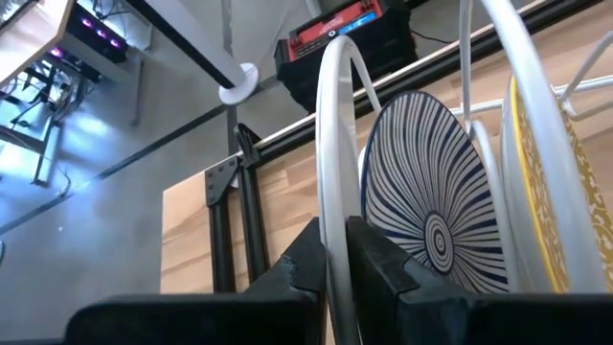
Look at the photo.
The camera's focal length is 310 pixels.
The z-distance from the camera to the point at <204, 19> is 239 centimeters.
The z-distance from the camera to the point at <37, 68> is 316 centimeters.
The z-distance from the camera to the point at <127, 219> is 195 centimeters.
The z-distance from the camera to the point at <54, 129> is 300 centimeters.
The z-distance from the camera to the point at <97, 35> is 250 centimeters.
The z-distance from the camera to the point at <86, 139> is 261 centimeters.
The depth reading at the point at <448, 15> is 140 centimeters.
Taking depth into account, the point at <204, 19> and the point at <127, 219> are 159 centimeters apart.
